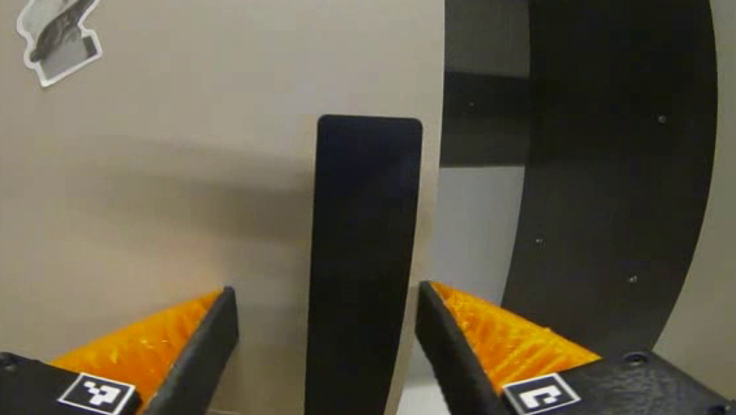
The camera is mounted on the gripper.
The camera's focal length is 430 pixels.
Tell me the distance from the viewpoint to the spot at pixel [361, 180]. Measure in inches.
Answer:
~4.1 in
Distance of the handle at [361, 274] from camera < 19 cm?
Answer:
yes
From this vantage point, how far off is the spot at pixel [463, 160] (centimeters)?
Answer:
~49.2 cm
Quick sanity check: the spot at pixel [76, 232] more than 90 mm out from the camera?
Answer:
yes
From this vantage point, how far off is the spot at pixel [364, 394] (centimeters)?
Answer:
~12.7 cm
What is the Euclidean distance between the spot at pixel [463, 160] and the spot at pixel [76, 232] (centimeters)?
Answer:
~43.6 cm
